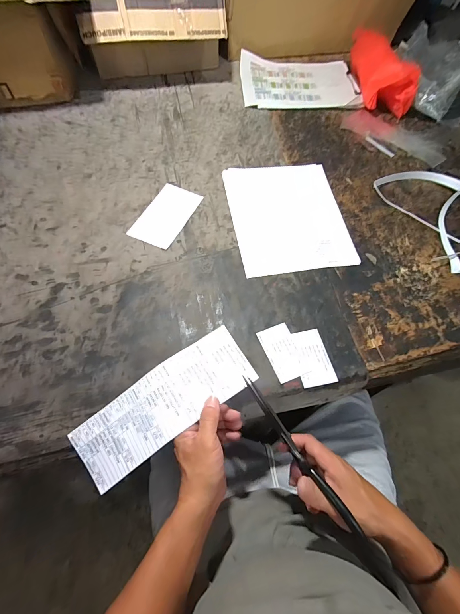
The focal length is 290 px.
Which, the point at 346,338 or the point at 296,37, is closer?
the point at 346,338

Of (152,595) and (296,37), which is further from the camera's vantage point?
(296,37)

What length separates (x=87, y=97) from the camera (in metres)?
0.725

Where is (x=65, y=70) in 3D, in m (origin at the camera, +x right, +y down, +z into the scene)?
(-0.378, -0.542, 0.655)

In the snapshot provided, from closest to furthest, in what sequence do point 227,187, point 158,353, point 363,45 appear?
point 158,353, point 227,187, point 363,45

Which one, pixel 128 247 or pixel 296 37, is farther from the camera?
pixel 296 37

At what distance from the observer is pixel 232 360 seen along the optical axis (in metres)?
0.397

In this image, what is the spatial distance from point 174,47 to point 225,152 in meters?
0.339

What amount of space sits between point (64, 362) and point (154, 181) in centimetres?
40.5

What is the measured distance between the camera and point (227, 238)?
556 mm

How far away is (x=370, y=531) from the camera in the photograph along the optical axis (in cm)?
30.2

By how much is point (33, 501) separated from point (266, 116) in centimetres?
143.4

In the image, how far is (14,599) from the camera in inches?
35.25

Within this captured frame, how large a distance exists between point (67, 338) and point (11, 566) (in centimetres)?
103.5

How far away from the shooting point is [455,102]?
2.336ft

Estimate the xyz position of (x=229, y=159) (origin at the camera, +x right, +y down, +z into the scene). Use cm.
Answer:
(-0.2, -33.9, 65.7)

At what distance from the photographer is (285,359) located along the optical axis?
446 mm

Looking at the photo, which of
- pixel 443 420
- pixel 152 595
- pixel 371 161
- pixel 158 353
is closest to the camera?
pixel 152 595

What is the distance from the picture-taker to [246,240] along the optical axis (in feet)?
1.820

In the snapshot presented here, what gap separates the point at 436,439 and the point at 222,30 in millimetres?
1615

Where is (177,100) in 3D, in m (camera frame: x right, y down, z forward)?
(-0.135, -0.536, 0.741)

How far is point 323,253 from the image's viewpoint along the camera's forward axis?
54.6cm

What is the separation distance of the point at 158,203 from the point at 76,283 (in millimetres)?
230
